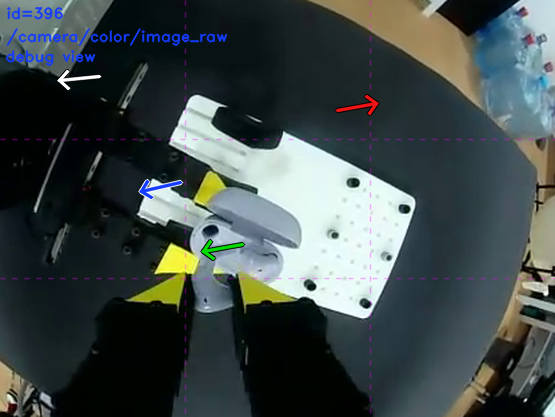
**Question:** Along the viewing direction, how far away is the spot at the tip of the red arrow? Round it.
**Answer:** ~32 cm.

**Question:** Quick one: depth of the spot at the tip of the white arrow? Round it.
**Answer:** ~24 cm.

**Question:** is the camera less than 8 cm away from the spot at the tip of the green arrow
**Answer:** No.

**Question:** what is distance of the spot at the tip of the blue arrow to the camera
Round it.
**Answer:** ~27 cm.

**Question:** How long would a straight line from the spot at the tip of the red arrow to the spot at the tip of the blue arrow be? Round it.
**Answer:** ~29 cm.

